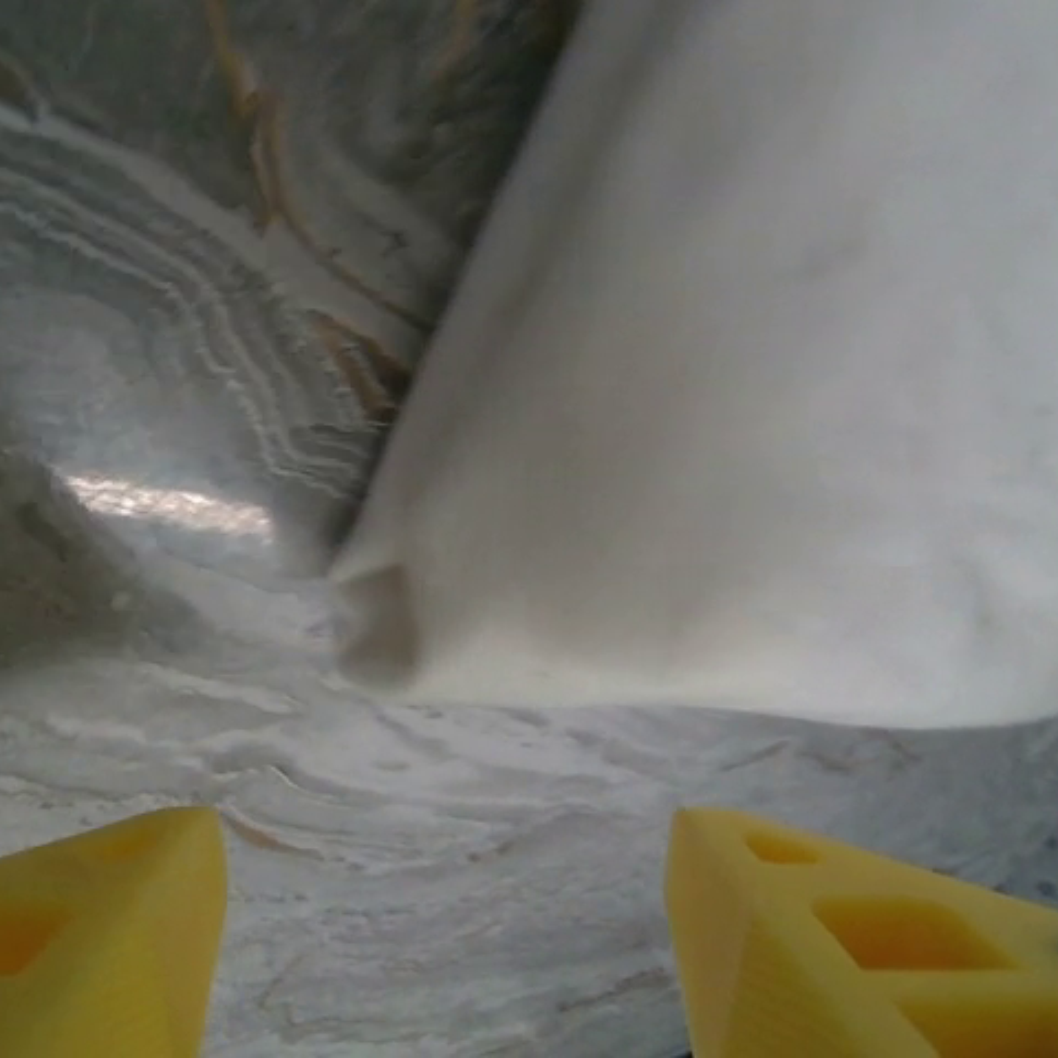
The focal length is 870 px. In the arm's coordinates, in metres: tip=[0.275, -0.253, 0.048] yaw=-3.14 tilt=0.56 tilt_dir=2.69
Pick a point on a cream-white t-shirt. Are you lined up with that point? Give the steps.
Cream-white t-shirt: at (774, 397)
Where the gripper would land: (315, 645)
Offset right in the image ≈ 0.051 m
Offset up in the image ≈ 0.035 m
Image right, in the arm's axes = (cos(yaw), sin(yaw)) = (cos(-3.14), sin(-3.14)) = (-1.000, -0.002)
Image up, in the arm's axes = (-sin(yaw), cos(yaw)) = (0.002, -1.000)
Move = offset right * image right + offset up * image up = 0.051 * (-1.000, -0.002) + 0.035 * (0.002, -1.000) = (-0.051, -0.035) m
Target = tip + move = (0.275, -0.253) + (-0.051, -0.035) = (0.224, -0.288) m
Length of the move = sqrt((-0.051)^2 + (-0.035)^2) = 0.062 m
Lined up (within 0.02 m)? 0.062 >= 0.02, so no
